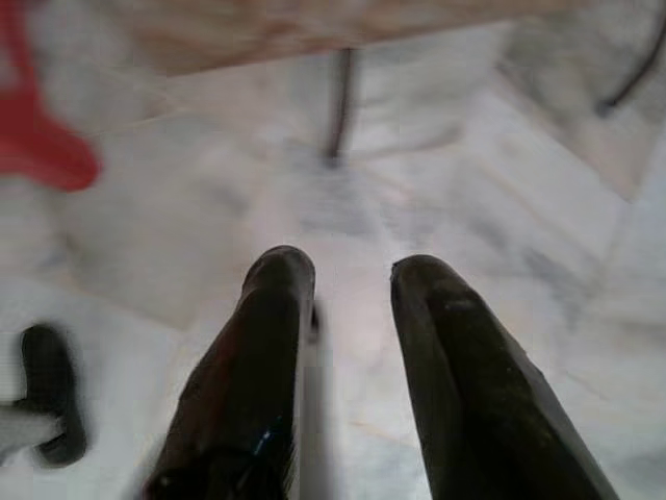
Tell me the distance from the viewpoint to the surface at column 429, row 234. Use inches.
25.2 in
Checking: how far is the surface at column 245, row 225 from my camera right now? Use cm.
62.5 cm
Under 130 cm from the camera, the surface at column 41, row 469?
yes
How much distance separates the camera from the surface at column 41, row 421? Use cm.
55.8 cm
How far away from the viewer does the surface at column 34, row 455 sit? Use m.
0.588 m
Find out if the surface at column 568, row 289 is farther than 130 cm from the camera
no
